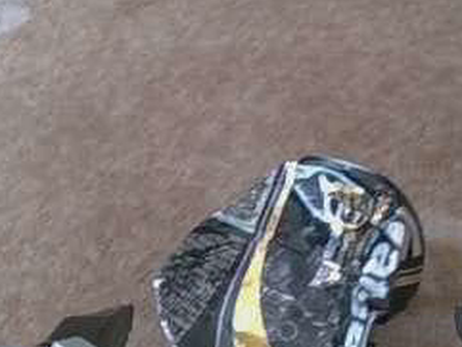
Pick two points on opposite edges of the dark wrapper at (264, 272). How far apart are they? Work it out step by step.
Real size ≈ 9.5 cm
Edges: (156, 272), (420, 272)
Apparent size = 420 - 156 = 264 px
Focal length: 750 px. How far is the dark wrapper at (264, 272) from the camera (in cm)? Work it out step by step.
Distance = focal length · real size / apparent size = 750 · 9.5 / 264 = 27.0 cm
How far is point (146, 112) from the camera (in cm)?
40.9
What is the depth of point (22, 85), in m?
0.461
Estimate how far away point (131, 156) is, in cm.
38.3
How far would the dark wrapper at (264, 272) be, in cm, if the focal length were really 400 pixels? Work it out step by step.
Distance = focal length · real size / apparent size = 400 · 9.5 / 264 = 14.4 cm
